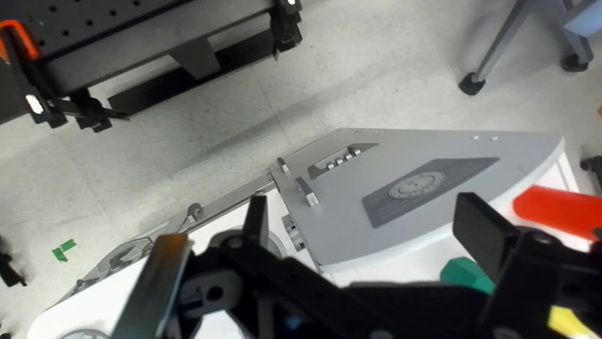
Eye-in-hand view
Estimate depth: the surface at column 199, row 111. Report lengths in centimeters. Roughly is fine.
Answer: 110 centimetres.
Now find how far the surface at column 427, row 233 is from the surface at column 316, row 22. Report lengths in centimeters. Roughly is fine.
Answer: 98 centimetres.
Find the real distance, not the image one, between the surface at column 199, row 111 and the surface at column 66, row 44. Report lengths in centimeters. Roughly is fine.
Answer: 76 centimetres.
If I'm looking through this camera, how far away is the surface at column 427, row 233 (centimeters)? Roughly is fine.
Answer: 30 centimetres.
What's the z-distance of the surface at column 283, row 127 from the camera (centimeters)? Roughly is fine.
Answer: 113 centimetres.
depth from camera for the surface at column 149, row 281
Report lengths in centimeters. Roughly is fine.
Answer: 9 centimetres.
